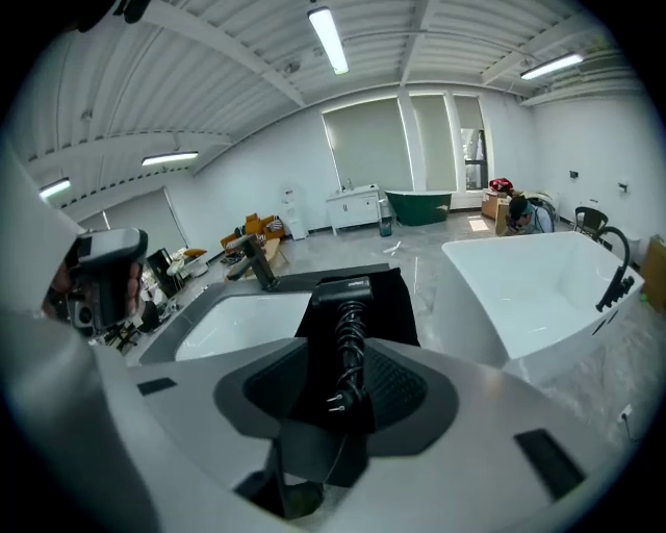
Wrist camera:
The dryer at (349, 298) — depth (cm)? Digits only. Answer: 28.2
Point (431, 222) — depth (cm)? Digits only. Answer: 265.5
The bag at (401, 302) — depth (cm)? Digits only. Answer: 30.2
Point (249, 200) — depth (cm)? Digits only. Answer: 363.9
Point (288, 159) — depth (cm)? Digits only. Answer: 307.5
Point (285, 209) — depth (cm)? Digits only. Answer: 342.4
